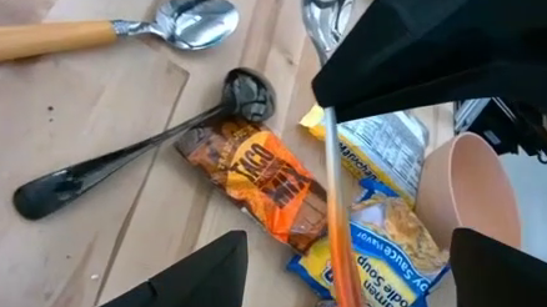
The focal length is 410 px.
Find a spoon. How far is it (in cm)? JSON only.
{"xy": [59, 187], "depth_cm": 21.0}
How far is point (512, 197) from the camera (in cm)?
45.7
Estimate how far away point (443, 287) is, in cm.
44.2
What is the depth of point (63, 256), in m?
0.206
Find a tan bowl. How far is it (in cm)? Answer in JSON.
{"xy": [465, 197], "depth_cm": 46.4}
